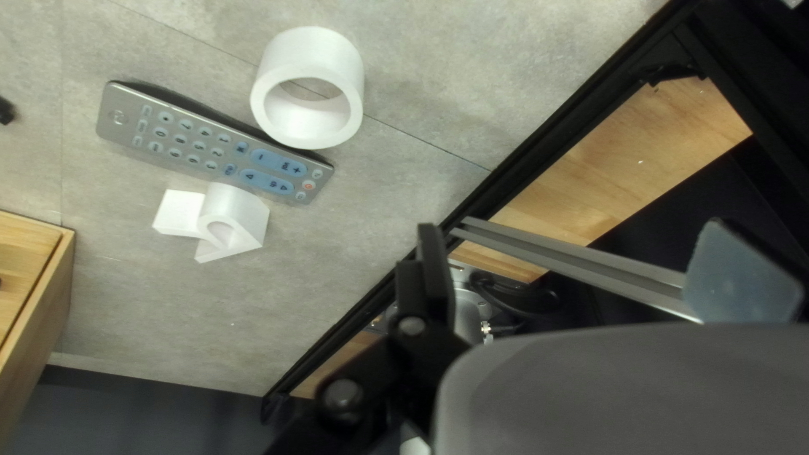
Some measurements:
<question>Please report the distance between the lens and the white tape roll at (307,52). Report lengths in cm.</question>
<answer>~25.3 centimeters</answer>
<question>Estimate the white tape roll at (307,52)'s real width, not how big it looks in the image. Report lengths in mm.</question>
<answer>~62 millimeters</answer>
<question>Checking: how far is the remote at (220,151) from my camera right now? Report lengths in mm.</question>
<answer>~315 millimeters</answer>
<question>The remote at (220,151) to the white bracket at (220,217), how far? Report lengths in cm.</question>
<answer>~5.5 centimeters</answer>
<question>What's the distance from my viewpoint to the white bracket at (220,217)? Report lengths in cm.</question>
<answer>~34.5 centimeters</answer>
